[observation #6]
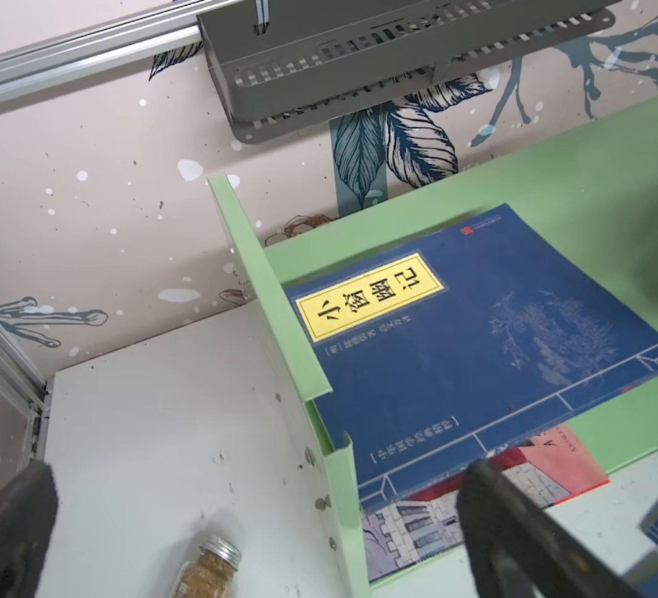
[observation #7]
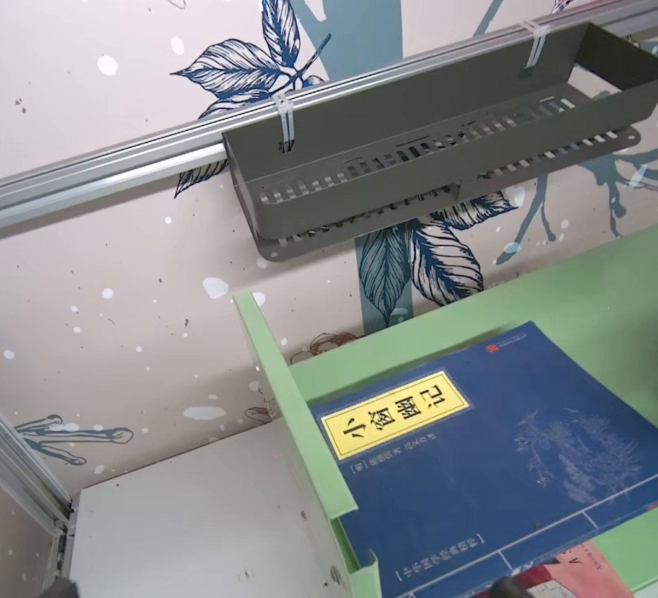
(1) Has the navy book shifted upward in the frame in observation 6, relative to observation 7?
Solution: yes
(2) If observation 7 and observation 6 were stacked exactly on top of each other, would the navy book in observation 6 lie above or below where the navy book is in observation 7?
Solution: above
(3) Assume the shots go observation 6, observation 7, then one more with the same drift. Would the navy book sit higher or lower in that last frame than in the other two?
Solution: lower
